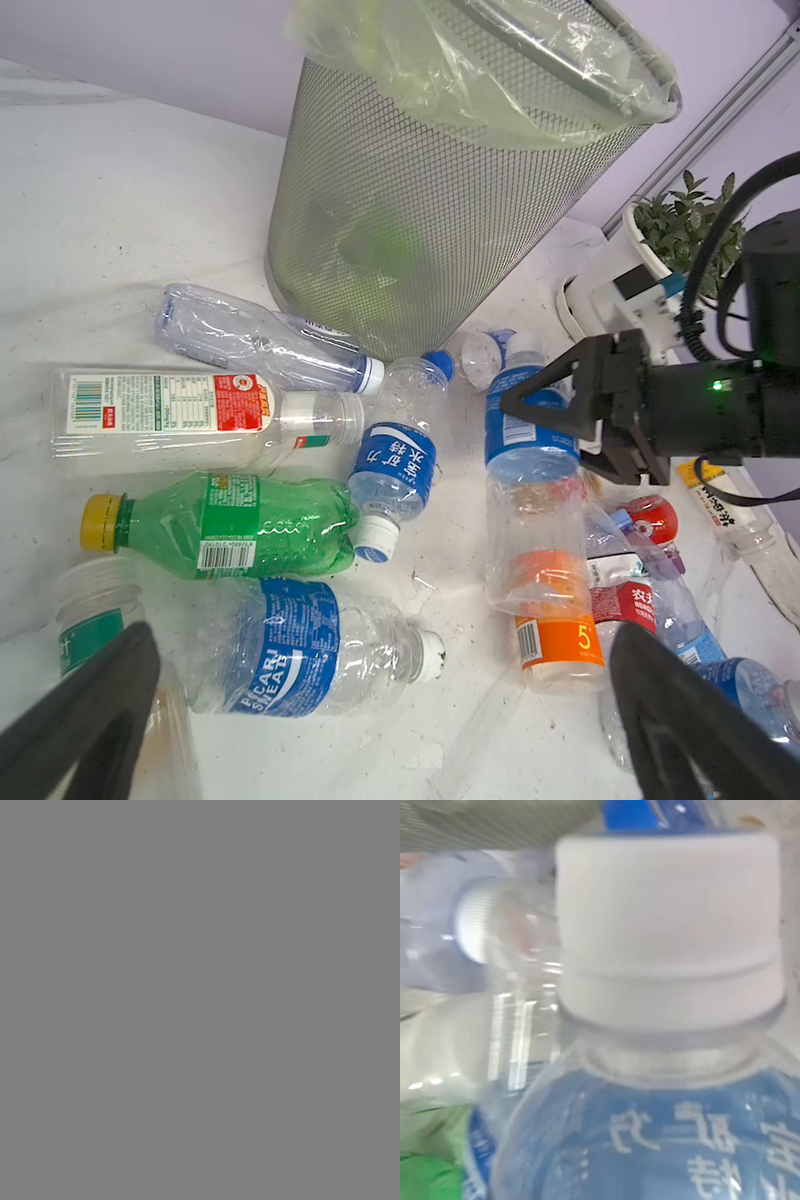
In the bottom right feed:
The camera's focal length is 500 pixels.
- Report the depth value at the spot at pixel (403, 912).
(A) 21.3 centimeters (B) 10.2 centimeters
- (A) 21.3 centimeters
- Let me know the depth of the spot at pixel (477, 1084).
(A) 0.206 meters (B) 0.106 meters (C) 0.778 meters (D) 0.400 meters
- (A) 0.206 meters
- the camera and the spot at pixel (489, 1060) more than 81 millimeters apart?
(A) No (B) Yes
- (B) Yes
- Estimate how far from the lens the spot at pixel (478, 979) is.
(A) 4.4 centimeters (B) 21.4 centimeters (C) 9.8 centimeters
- (B) 21.4 centimeters
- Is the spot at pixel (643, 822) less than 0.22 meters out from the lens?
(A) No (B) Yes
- (B) Yes
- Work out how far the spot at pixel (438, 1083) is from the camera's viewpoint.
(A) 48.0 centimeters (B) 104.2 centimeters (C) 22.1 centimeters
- (C) 22.1 centimeters
